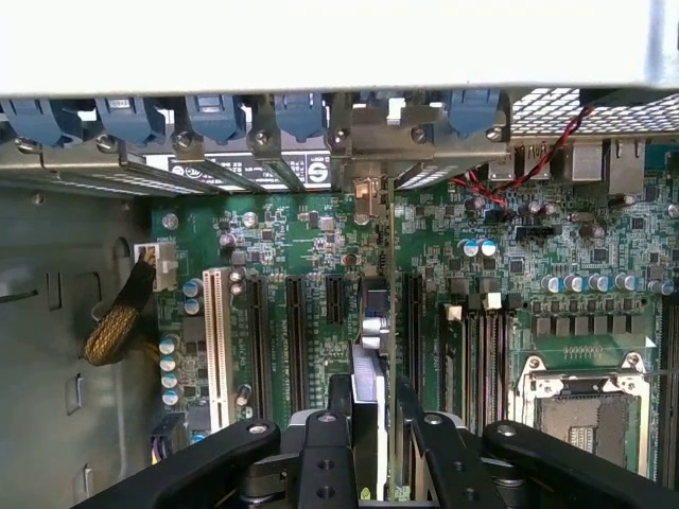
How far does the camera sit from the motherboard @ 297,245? ~22.1 cm.
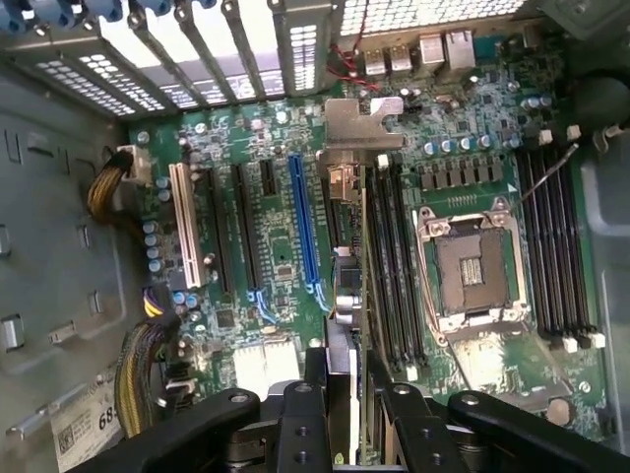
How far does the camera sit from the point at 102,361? ~22.0 cm.
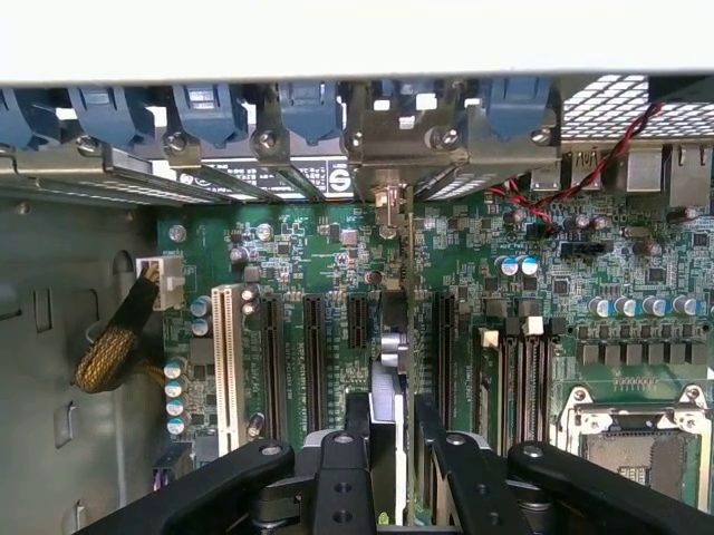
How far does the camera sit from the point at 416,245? ~20.9 cm.
